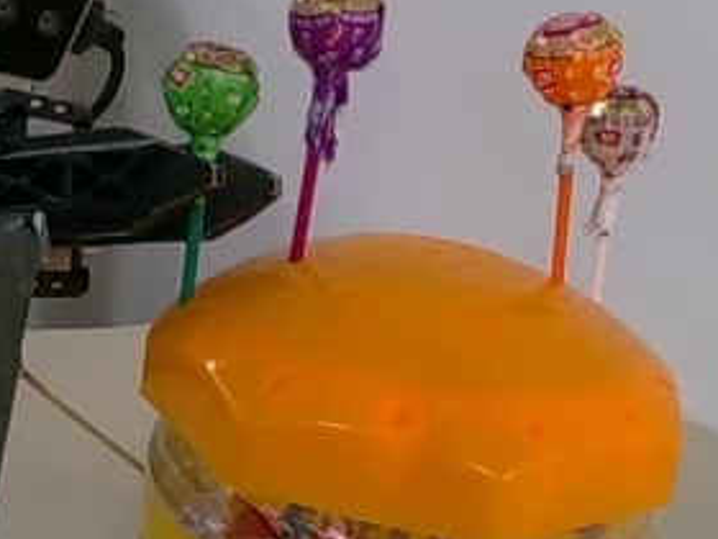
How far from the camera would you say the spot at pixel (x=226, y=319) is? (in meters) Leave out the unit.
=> 0.26
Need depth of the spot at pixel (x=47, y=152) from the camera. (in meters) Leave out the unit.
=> 0.27
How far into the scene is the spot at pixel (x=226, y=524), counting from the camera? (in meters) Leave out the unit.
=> 0.24
